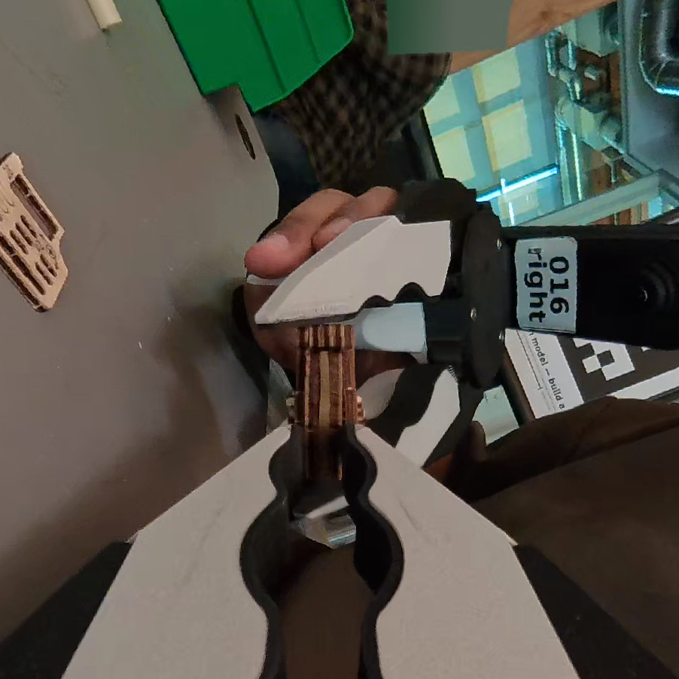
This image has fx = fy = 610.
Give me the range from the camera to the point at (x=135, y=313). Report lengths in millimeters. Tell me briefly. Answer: Its depth is about 215 millimetres.
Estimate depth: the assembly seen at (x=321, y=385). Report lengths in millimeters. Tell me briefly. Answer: That's 151 millimetres.
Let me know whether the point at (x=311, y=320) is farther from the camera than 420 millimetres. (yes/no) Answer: no
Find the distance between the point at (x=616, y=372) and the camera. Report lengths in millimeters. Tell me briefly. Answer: About 833 millimetres.
